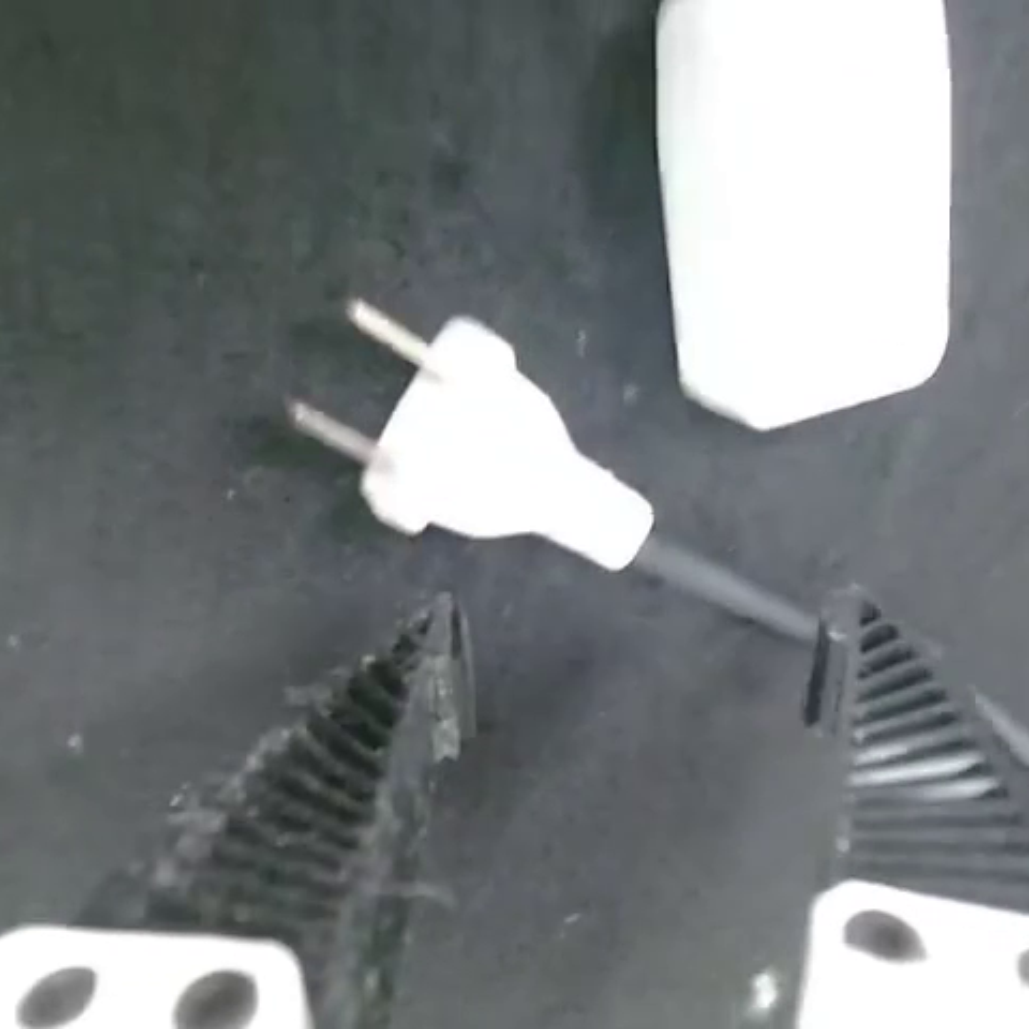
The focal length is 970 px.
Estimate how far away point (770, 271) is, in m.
0.111
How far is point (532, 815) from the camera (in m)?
0.154
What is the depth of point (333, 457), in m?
0.120
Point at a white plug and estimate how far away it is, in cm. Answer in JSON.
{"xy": [474, 459], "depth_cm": 12.2}
